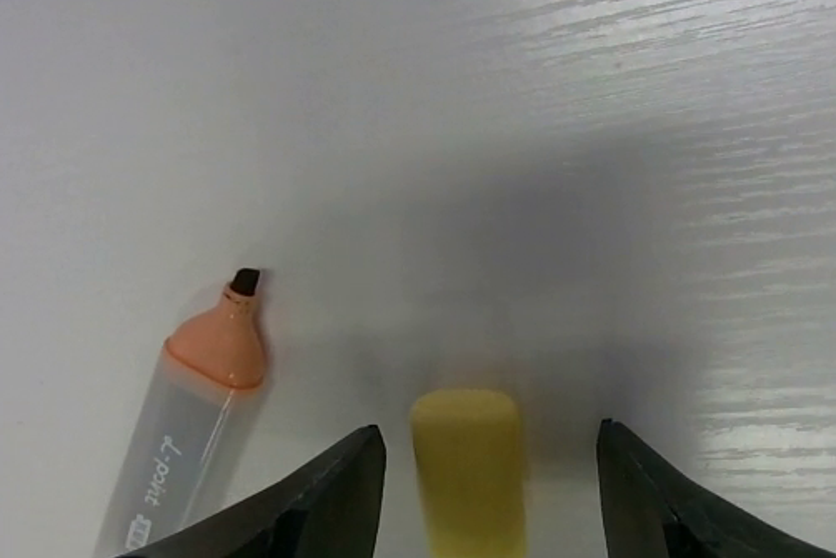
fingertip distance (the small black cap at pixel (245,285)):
64 mm
